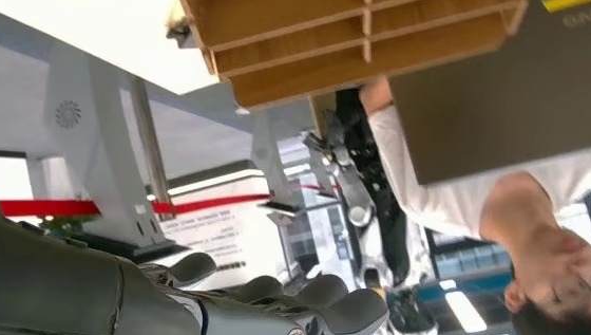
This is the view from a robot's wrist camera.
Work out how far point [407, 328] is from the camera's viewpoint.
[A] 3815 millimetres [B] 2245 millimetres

B

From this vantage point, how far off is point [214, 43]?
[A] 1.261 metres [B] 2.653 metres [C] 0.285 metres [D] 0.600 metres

C

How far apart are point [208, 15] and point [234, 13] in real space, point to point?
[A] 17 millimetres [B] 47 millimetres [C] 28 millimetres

A

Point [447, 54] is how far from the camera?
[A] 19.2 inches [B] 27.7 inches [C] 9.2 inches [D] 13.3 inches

D

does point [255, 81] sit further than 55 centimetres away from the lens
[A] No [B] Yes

A

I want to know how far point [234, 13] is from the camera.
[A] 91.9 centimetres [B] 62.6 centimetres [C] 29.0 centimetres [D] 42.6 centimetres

C

